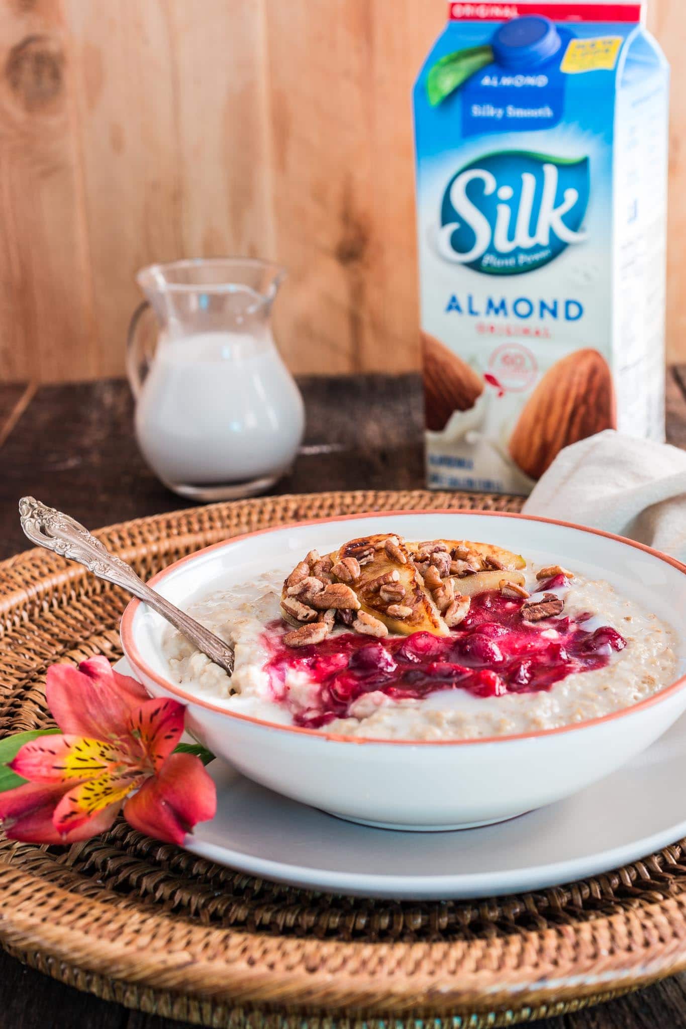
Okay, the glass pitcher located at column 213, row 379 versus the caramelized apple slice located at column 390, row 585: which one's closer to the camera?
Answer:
the caramelized apple slice
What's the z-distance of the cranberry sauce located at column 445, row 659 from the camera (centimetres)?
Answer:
56.4 cm
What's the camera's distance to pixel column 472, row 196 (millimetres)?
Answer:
807 mm
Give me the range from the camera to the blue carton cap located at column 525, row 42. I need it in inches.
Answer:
30.1 in
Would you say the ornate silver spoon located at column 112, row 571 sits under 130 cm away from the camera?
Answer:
yep
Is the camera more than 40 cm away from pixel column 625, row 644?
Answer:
yep
